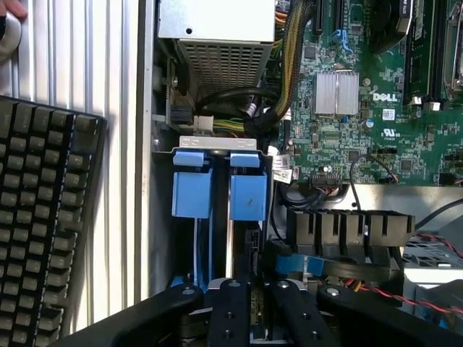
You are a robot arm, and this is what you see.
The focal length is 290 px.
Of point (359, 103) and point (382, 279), point (382, 279) is higher.
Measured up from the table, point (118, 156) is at 0 centimeters.
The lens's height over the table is 32 centimeters.
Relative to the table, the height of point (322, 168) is 2 centimeters.
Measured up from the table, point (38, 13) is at 0 centimeters.
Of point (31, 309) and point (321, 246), point (31, 309) is lower.
